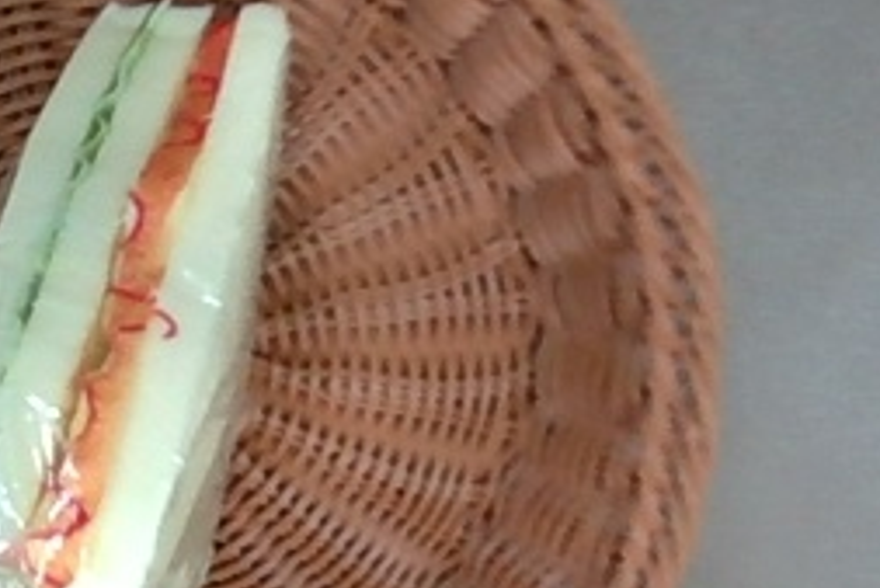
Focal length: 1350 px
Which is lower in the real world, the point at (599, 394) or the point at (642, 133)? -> The point at (599, 394).
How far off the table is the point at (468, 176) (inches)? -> 0.6in.
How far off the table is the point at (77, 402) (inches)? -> 4.3in.
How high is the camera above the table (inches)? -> 13.9in.
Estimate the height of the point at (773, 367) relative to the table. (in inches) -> 0.0in.
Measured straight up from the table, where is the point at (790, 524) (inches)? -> 0.0in.
